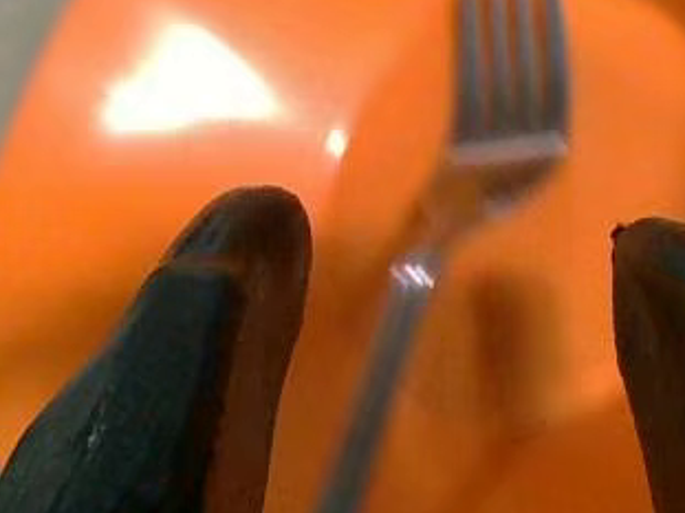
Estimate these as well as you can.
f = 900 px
the spot at pixel x=20, y=384 distance from viewpoint - 180 millimeters
depth gap the spot at pixel x=91, y=188 vs the spot at pixel x=214, y=355 - 125 millimeters
measured depth of the spot at pixel x=232, y=260 - 82 millimeters
the spot at pixel x=540, y=311/the spot at pixel x=430, y=47 closer to camera - the spot at pixel x=540, y=311
